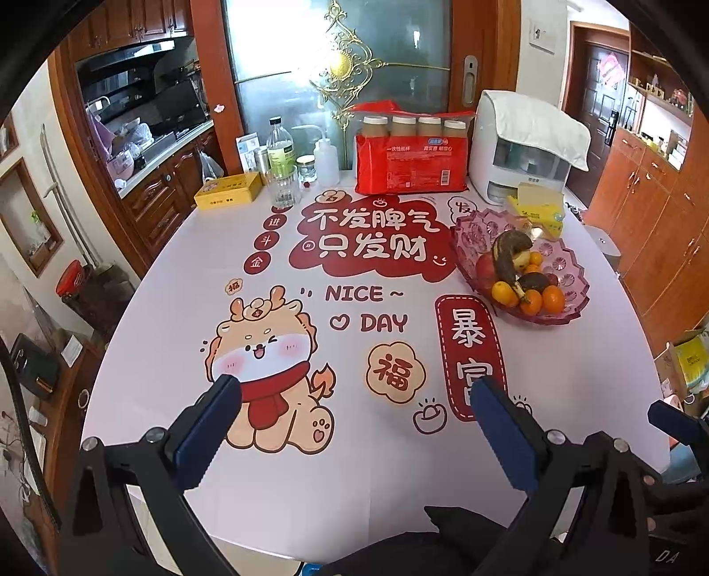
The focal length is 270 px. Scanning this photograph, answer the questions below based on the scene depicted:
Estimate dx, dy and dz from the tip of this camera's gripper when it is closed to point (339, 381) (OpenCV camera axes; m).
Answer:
(-0.018, 0.073, 0.221)

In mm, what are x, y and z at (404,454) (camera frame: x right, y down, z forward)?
(62, 184, 286)

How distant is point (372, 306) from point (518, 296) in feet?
0.745

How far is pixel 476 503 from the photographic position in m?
0.235

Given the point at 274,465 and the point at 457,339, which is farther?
the point at 457,339

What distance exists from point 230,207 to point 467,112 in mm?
667

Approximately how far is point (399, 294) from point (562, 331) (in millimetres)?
306

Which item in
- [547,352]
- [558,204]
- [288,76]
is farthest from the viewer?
[288,76]

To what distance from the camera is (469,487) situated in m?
0.250

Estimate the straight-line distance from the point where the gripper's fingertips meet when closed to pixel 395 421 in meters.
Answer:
0.223

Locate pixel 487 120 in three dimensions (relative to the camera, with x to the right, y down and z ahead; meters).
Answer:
(0.309, -0.413, 0.467)

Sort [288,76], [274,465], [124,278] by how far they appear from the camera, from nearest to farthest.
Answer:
[274,465], [288,76], [124,278]

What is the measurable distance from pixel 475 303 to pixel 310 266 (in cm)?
29.6

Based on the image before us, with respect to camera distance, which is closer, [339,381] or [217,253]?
[339,381]

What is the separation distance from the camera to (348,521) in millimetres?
236

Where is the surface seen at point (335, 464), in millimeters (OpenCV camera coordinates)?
(-21, 194, 283)

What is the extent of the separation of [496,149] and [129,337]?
2.876 ft

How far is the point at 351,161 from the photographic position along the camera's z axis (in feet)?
2.441

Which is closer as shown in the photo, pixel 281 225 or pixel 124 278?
pixel 281 225

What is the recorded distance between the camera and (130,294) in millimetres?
1182

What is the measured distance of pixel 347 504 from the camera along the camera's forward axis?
0.822 ft

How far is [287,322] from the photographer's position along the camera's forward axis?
41.5 cm

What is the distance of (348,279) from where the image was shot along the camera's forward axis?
46.6cm

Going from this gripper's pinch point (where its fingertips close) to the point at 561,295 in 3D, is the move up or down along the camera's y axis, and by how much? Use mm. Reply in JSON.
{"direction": "up", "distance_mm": 43}

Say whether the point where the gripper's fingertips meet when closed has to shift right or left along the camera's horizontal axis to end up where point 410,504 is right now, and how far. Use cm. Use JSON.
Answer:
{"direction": "right", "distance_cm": 6.6}

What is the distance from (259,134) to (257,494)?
0.861 m

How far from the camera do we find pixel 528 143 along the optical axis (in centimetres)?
42.8
